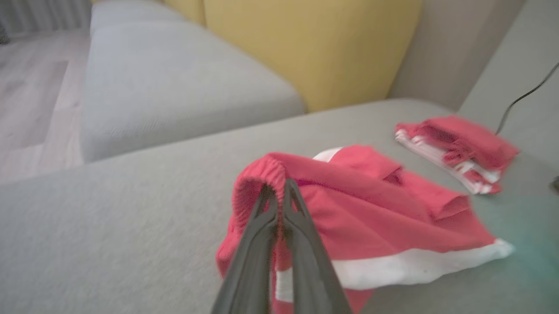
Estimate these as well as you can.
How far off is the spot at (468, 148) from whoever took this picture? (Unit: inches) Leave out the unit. 12.5
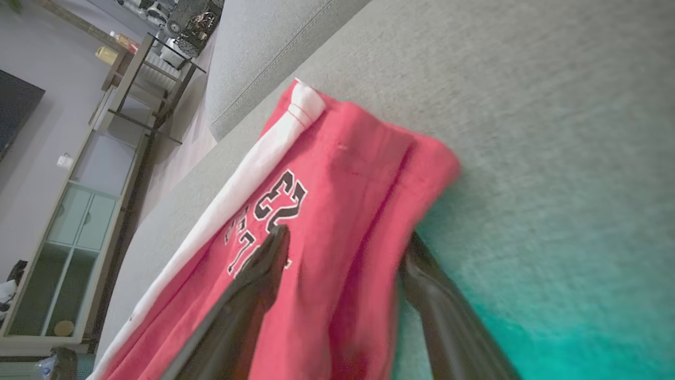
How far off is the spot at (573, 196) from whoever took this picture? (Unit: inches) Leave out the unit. 2.8
